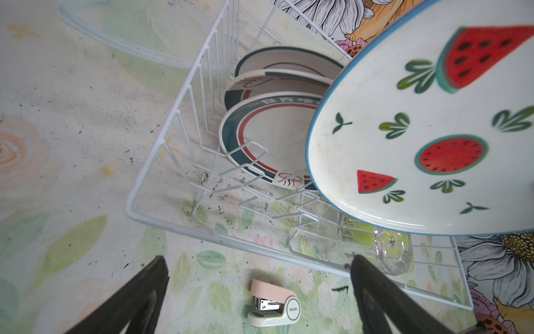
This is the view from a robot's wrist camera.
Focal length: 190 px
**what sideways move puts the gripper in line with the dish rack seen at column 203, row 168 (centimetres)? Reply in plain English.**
The lateral move that lines the hand up with the dish rack seen at column 203, row 168 is 7.5 cm to the left.

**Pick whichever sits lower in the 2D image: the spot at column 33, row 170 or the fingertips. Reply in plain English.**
In the 2D image, the fingertips appear lower than the spot at column 33, row 170.

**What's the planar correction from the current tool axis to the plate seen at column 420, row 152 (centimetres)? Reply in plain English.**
Aligning the claw with the plate seen at column 420, row 152 in the gripper's frame takes 12.4 cm to the right and 2.9 cm up.

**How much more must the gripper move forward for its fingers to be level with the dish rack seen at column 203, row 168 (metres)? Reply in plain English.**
The forward distance from the fingertips along the gripper's axis to the dish rack seen at column 203, row 168 is 0.164 m.

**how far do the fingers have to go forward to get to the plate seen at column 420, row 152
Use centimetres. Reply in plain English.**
The plate seen at column 420, row 152 lies ahead of the gripper tips, along the gripper axis, by 6.8 cm.

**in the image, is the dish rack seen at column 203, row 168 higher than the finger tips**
Yes.

